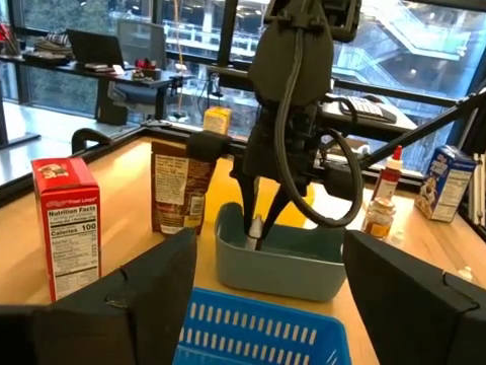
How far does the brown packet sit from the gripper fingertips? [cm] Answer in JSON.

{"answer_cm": 29.6}

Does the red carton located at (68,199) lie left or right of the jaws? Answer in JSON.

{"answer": "left"}

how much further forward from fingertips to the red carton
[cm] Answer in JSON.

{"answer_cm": 13.2}

